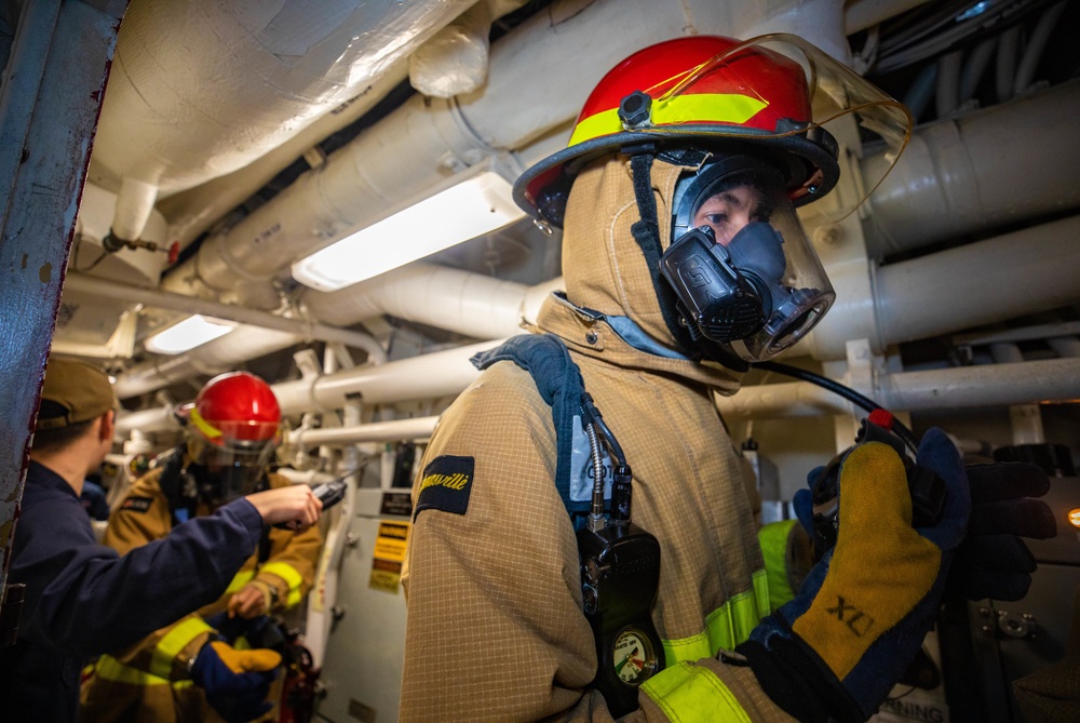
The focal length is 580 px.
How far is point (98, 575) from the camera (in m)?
0.642
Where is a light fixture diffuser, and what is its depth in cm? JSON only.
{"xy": [414, 231], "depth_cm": 90.8}
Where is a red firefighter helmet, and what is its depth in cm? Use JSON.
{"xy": [725, 112], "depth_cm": 54.8}
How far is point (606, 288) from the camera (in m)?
0.565
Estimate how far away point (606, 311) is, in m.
0.569
